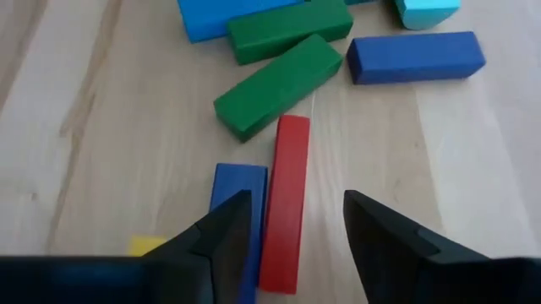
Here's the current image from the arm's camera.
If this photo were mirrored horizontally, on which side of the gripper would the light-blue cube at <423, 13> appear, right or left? left
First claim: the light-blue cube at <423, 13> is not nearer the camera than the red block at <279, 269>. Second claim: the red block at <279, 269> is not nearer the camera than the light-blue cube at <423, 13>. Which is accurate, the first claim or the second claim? the first claim
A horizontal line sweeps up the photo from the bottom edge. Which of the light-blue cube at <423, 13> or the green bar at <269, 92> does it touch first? the green bar
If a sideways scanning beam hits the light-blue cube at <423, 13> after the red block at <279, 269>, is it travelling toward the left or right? right
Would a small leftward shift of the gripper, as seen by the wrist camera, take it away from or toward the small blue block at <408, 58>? away from
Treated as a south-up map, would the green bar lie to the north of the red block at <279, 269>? no
